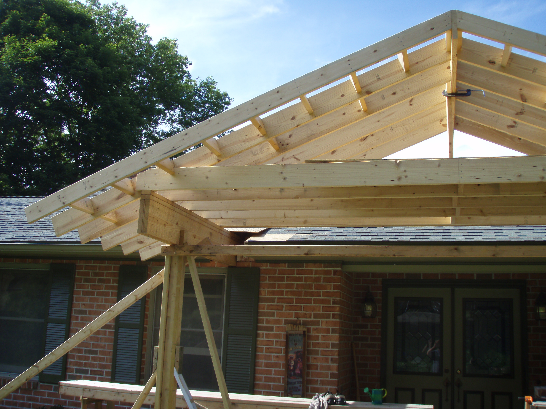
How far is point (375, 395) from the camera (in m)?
5.219
